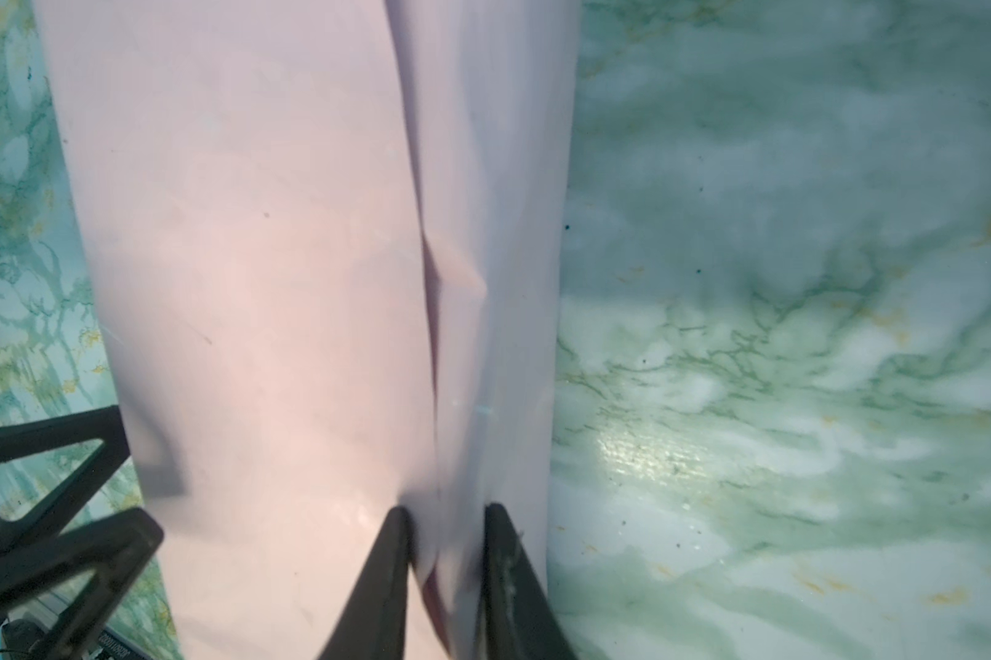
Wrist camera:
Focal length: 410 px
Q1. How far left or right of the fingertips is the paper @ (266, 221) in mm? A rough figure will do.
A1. left: 38 mm

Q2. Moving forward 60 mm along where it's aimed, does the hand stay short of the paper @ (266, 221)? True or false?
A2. false

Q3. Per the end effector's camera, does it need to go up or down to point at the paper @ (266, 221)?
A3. up

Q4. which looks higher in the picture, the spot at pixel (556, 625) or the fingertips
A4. the fingertips

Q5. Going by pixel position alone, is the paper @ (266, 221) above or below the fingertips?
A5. above

